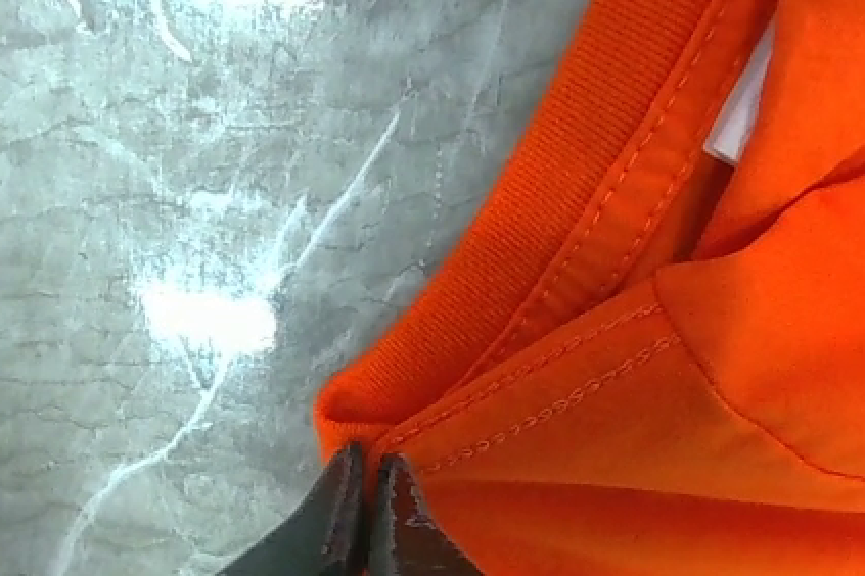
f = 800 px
the collar at pixel (616, 168) side relative to gripper (left/right)	right
end effector tip to the cloth at pixel (365, 466) distance	0.5 in
fingertip plane to the collar at pixel (616, 168)	1.2 in
